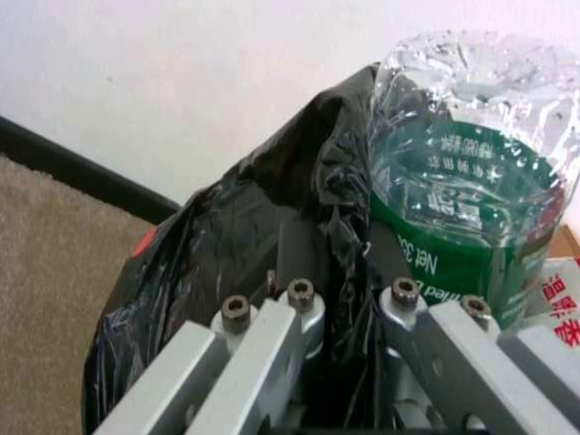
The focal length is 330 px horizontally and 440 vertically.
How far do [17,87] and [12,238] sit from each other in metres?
0.14

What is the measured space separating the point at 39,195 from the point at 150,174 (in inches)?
5.84

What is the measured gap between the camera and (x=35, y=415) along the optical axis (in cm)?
37.9

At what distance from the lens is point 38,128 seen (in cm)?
44.7

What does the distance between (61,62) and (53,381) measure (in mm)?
285

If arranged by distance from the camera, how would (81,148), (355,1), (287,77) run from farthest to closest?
(81,148) > (287,77) > (355,1)

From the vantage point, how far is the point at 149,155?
18.97 inches

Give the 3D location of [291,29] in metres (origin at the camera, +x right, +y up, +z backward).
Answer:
(0.002, 0.160, -0.369)

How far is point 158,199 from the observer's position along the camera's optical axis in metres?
0.53

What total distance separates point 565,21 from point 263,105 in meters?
0.37

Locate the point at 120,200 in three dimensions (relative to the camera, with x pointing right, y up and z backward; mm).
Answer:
(-269, 20, -525)

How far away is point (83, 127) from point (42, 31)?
0.10 metres

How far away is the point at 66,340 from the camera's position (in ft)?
1.39

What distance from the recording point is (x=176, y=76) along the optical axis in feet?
1.32

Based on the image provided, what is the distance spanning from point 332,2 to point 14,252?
18.00 inches

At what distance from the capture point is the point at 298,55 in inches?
15.30

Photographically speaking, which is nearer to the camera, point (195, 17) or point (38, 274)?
point (195, 17)

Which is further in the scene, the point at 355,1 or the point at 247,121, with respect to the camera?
the point at 247,121

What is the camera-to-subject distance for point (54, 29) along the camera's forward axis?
14.28 inches

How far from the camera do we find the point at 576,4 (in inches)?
14.08

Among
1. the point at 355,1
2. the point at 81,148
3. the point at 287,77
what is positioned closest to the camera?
the point at 355,1

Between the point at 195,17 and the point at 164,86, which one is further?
the point at 164,86

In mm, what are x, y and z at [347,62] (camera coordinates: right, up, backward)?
(71, 143, -397)
